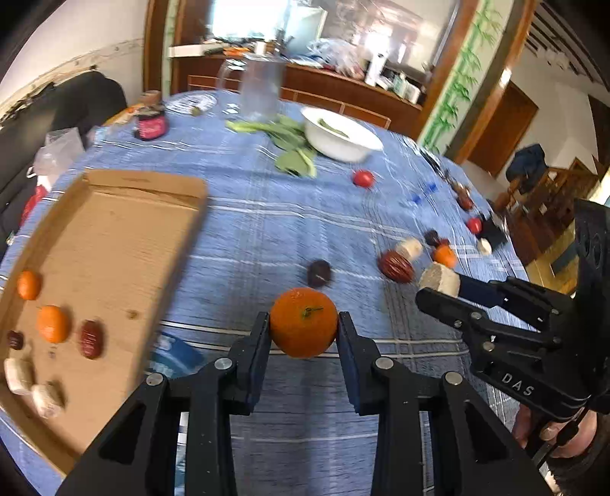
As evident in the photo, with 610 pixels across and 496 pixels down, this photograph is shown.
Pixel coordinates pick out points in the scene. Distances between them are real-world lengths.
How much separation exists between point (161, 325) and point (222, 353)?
5.7 cm

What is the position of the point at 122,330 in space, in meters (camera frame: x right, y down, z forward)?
(-0.150, 0.061, 0.144)

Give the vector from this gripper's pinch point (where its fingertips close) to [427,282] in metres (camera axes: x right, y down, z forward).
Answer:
(0.093, -0.016, 0.027)

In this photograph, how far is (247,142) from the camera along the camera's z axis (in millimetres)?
350

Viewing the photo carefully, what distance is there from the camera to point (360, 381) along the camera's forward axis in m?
0.069

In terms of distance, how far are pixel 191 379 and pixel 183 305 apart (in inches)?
4.88

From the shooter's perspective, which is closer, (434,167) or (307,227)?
(307,227)

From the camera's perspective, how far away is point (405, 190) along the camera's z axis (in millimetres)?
375

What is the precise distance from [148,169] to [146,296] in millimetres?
206

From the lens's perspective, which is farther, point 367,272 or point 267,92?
point 267,92

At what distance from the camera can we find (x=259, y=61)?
0.950 ft

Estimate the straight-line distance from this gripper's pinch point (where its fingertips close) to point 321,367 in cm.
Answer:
7.1

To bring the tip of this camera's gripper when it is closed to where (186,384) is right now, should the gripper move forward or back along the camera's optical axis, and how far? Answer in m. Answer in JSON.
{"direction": "back", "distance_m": 0.064}

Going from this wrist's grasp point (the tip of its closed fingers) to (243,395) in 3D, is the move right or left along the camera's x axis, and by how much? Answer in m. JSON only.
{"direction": "left", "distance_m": 0.019}

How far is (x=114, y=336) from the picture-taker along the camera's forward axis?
0.138 meters

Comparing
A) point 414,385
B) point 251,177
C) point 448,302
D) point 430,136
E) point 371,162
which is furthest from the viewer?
point 430,136

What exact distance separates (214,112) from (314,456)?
0.580 m

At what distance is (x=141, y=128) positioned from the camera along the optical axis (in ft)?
0.957

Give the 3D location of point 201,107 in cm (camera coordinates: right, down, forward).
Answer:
(-23.2, -34.1, 41.6)

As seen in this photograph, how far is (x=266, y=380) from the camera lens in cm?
15.8

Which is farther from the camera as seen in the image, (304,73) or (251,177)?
(304,73)

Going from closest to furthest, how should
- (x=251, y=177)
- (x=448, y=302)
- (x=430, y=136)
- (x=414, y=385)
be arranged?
(x=414, y=385) < (x=448, y=302) < (x=251, y=177) < (x=430, y=136)

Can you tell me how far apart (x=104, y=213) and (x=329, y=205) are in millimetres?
293

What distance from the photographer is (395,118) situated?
0.790m

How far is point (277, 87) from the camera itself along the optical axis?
0.342 meters

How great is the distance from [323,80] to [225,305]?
91.0 centimetres

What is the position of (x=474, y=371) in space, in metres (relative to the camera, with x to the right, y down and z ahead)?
(0.090, 0.060, 0.088)
